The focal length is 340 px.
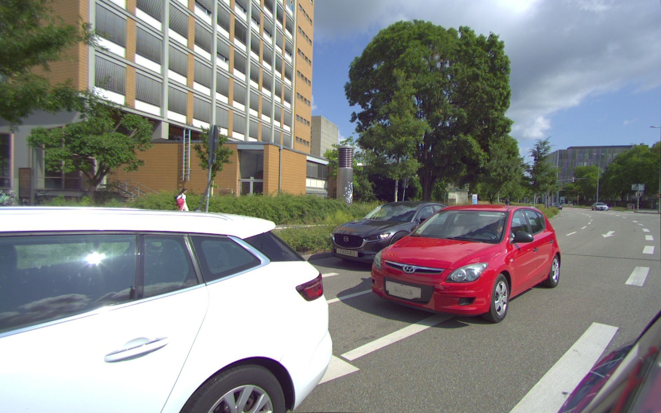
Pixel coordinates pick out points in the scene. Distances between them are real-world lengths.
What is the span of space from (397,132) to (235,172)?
1532cm

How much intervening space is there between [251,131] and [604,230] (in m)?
37.5

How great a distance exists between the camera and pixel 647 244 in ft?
41.4

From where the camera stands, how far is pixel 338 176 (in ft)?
65.3

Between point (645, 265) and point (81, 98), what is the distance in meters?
12.6

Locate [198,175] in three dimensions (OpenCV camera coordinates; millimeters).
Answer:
(-9584, -1987, 25713)

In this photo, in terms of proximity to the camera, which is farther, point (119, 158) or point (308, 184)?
point (308, 184)

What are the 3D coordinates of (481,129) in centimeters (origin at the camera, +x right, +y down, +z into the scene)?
(1340, -610, 2954)

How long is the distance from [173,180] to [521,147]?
103 ft

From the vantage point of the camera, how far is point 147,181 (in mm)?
26767

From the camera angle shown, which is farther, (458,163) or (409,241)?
(458,163)

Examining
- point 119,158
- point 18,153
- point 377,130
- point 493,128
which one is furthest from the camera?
point 493,128

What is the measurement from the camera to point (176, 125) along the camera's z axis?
32.2 m

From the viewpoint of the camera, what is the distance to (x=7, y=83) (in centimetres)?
499

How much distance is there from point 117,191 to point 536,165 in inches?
1327

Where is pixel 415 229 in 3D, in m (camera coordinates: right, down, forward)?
(1.51, 0.43, 5.77)

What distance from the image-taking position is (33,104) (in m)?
5.83

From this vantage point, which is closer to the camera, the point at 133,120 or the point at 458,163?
the point at 133,120

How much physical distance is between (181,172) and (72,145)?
6.80 metres

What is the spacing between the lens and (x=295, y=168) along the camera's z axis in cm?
2838

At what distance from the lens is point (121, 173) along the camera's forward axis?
27.3 m

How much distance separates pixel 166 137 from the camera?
3081cm

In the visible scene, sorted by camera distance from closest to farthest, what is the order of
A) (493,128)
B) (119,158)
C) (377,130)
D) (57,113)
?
1. (57,113)
2. (377,130)
3. (119,158)
4. (493,128)
